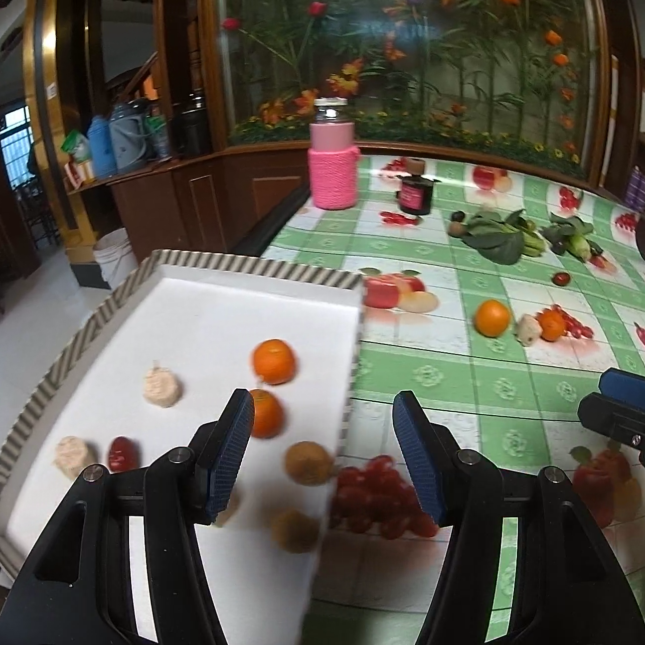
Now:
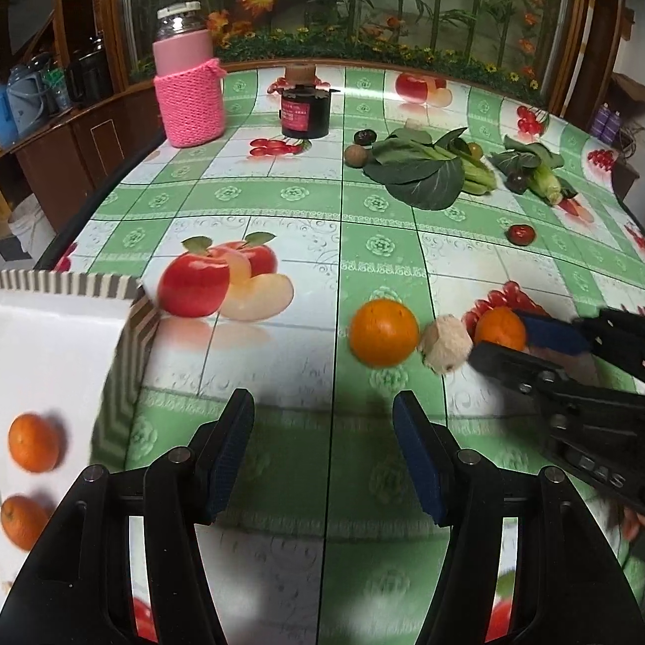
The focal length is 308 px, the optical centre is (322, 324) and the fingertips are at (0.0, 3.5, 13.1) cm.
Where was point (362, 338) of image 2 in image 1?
[483, 318]
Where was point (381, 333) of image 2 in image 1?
[493, 315]
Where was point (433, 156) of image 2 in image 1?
[505, 230]
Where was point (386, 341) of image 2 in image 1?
[496, 319]
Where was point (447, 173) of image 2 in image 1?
[514, 241]
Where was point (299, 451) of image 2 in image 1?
[457, 373]
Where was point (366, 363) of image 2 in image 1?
[484, 334]
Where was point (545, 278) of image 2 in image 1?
[577, 304]
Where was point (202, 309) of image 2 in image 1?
[387, 305]
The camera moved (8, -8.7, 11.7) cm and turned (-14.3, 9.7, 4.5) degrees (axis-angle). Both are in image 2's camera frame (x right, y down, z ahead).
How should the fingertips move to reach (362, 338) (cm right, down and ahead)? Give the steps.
Match in image 1: (483, 318)
Lens distortion: significant, but it mostly cancels in the depth
Corrected for the turn = (483, 318) rotated by (14.3, -9.7, -4.5) degrees = (422, 232)
Parallax in y = 232 - 338 = -106 px
Pixels from centre = 232 - 324 = -92 px
Depth = (focal length * move down - pixels from centre * move ahead) / parallax = (308 * (-8.7) - (-92) * 11.7) / (-106) = (-2679.6 - (-1076.4)) / (-106) = -1603.2 / (-106) = 15.1 cm
Right of the camera = (x - centre x) * depth / focal length = (362 - 322) * 15.1 / 308 = 2.0 cm
Down from the camera = (y - centre y) * depth / focal length = (338 - 324) * 15.1 / 308 = 0.7 cm
From the fingertips = (right, down, depth) - fingertips = (2.0, 0.7, 15.1) - (0.0, 3.5, 13.1) = (2.0, -2.8, 2.0) cm
Between the fingers? no
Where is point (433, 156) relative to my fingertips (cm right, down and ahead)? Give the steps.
Match in image 1: (505, 230)
Lens distortion: significant, but it mostly cancels in the depth
Corrected for the turn = (505, 230) rotated by (14.3, -9.7, -4.5) degrees = (446, 136)
Parallax in y = 136 - 156 = -20 px
Pixels from centre = 136 - 324 = -188 px
Depth = (focal length * move down - pixels from centre * move ahead) / parallax = (308 * (-8.7) - (-188) * 11.7) / (-20) = (-2679.6 - (-2199.6)) / (-20) = -480 / (-20) = 24.0 cm
Right of the camera: about 10.3 cm
Down from the camera: about -15.5 cm
From the fingertips = (right, down, depth) - fingertips = (10.3, -15.5, 24.0) - (0.0, 3.5, 13.1) = (10.3, -19.0, 10.9) cm
Between the fingers? no
